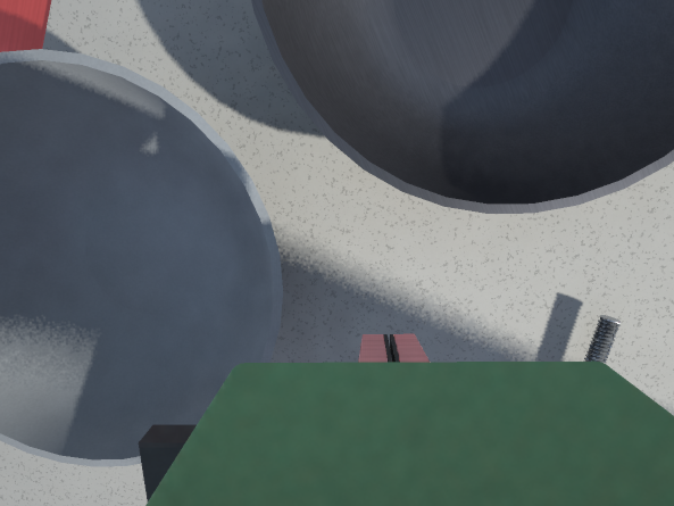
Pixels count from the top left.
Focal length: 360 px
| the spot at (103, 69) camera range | 11 cm |
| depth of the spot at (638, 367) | 16 cm |
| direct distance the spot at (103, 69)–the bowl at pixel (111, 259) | 9 cm |
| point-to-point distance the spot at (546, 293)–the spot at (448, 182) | 8 cm |
